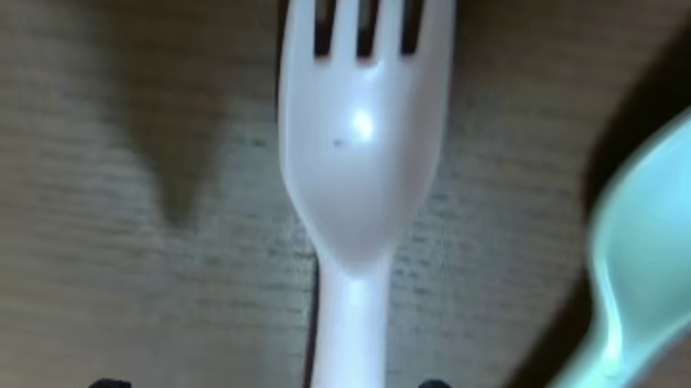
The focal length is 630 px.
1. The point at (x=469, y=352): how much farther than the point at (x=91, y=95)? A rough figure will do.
40 mm.
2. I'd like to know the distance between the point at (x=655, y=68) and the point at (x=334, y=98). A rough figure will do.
48 mm.
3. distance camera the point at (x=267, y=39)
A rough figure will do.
92 mm.
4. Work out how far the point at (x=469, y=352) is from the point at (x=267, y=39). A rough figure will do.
80 mm.
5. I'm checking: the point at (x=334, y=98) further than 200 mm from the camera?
No.
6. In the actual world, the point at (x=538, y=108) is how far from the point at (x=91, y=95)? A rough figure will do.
71 mm.
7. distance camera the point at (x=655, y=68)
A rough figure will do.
99 mm.
